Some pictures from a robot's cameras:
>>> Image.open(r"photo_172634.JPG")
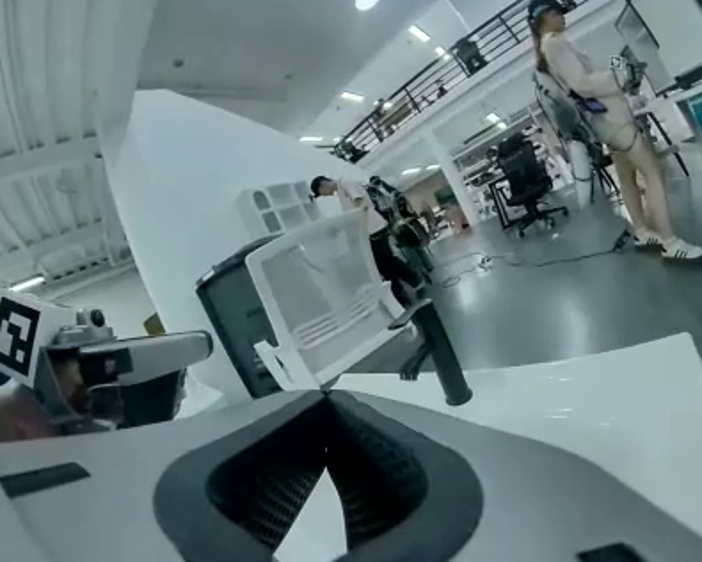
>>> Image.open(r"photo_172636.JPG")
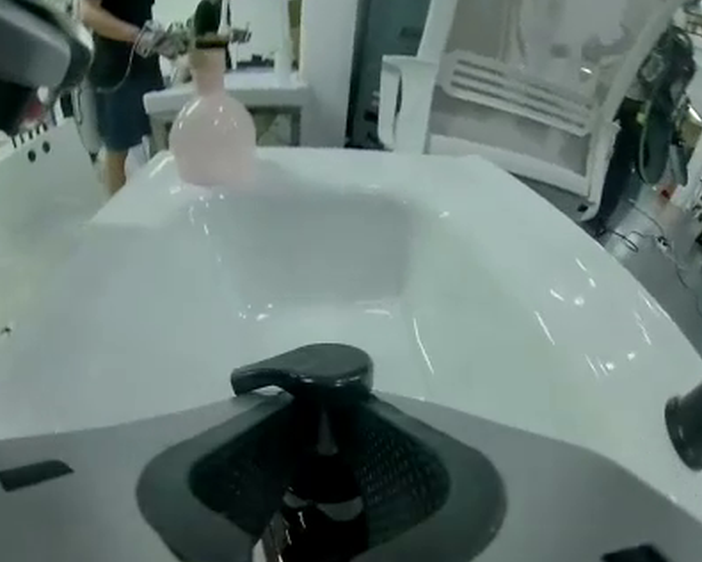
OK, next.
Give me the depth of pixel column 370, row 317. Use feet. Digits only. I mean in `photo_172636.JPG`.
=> 1
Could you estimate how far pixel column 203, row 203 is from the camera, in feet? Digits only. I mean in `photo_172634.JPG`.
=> 8
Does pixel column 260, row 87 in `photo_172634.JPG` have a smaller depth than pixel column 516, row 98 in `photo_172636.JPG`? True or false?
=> False
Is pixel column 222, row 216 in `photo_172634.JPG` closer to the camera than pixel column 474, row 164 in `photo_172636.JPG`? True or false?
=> False
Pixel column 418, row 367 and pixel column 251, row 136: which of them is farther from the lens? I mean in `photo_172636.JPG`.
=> pixel column 418, row 367
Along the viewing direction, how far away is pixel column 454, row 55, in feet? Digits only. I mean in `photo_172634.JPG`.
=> 14
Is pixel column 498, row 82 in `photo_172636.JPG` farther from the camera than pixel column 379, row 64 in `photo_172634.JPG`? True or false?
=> False
